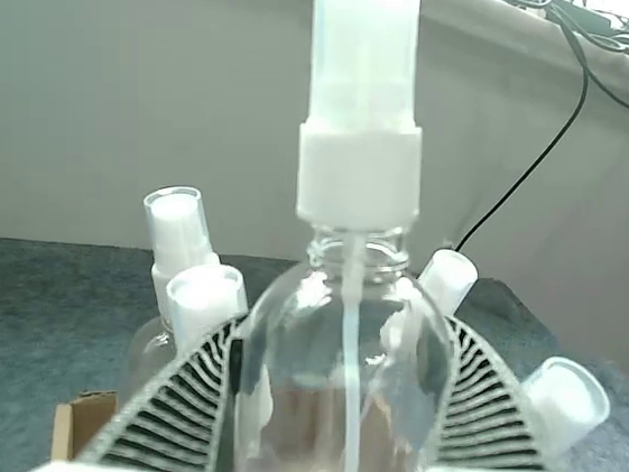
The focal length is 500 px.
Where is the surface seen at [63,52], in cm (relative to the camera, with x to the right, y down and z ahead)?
(-16.7, -12.3, 34.1)

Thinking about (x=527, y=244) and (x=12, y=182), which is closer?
(x=12, y=182)

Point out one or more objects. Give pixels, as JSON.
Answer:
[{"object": "bottle", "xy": [345, 416]}]

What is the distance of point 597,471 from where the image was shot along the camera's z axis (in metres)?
0.330

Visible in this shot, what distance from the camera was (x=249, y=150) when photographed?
414 mm

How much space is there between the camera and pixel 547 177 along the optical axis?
21.01 inches

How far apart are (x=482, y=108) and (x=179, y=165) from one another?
27.7cm

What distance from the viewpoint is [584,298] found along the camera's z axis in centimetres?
65.9

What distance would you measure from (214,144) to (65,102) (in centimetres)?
10.6

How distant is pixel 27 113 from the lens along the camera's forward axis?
351mm

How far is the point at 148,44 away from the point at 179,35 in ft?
0.074

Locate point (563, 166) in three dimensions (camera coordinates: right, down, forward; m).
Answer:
(0.266, -0.074, 0.533)

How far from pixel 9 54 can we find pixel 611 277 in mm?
693

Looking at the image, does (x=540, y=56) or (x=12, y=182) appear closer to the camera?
(x=12, y=182)

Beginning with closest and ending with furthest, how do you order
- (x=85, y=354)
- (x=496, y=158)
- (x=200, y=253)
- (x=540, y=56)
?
(x=200, y=253) → (x=85, y=354) → (x=540, y=56) → (x=496, y=158)

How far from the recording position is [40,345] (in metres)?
0.295

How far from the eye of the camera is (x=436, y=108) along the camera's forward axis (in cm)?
44.9

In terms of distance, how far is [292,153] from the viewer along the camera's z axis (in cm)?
42.7
